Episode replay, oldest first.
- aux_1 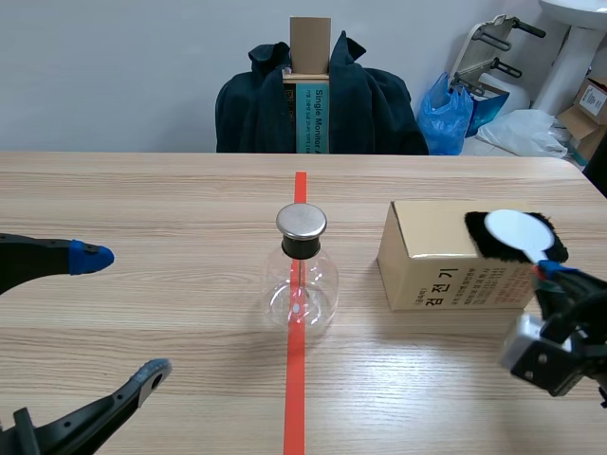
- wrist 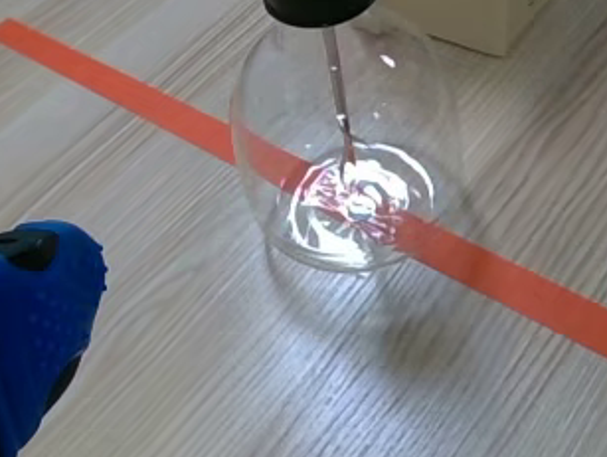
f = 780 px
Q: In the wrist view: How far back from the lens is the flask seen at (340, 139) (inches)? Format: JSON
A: {"value_in": 11.2}
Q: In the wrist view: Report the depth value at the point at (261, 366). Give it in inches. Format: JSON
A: {"value_in": 12.4}
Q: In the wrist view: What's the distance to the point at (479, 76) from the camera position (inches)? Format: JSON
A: {"value_in": 15.4}
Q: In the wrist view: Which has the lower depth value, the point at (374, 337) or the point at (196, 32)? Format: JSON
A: {"value": "point at (374, 337)"}
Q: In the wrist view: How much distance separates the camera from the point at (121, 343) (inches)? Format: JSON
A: {"value_in": 13.2}
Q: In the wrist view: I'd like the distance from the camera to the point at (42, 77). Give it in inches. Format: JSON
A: {"value_in": 18.1}
